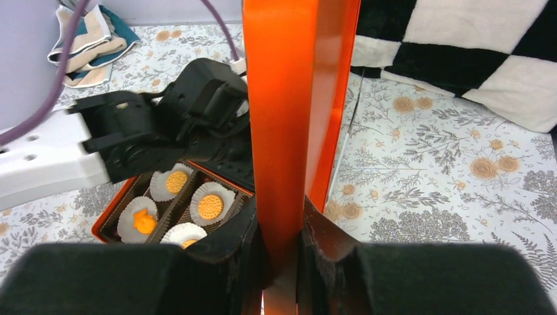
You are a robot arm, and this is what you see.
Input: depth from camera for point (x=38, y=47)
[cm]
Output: 73.3 cm
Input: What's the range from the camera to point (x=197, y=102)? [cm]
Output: 29.1 cm
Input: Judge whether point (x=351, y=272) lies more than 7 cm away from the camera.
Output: no
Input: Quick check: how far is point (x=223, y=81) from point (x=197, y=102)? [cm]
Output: 3.5 cm
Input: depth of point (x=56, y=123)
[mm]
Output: 245 mm
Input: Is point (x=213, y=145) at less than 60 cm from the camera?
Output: yes
